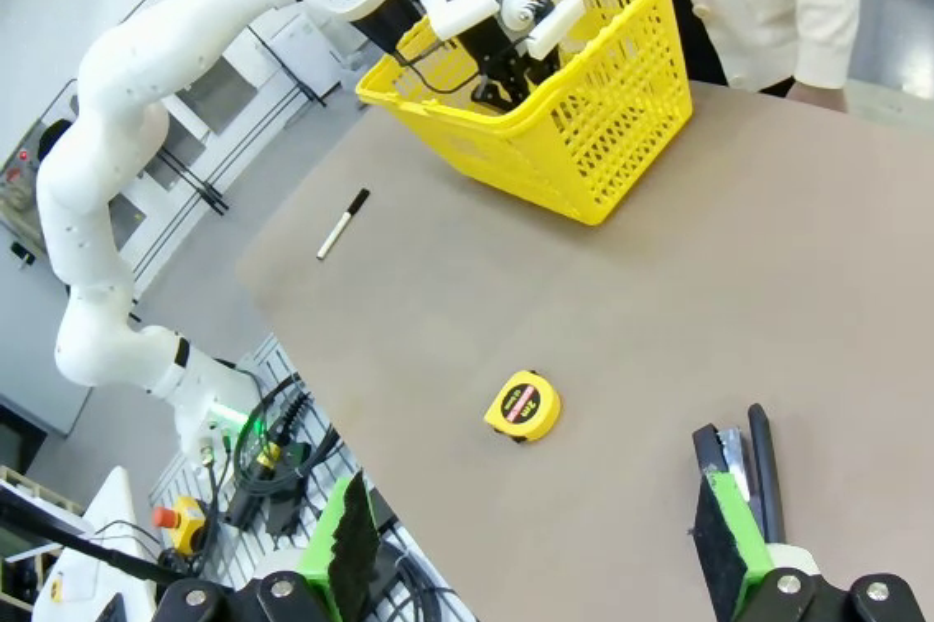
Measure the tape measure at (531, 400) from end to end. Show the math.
Actual size ≈ 5.8 cm
Endpoints: (509, 434), (546, 380)
Size in pixels = √((546 - 509)² + (434 - 380)²) = 65 px
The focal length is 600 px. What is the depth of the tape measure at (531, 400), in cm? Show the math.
Depth = focal length × actual size / size in pixels = 600 × 5.8 / 65 = 53.5 cm
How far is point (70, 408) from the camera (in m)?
3.76
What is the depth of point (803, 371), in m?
0.43
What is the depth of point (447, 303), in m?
0.68
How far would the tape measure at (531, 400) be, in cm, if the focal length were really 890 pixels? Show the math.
Depth = focal length × actual size / size in pixels = 890 × 5.8 / 65 = 79.4 cm
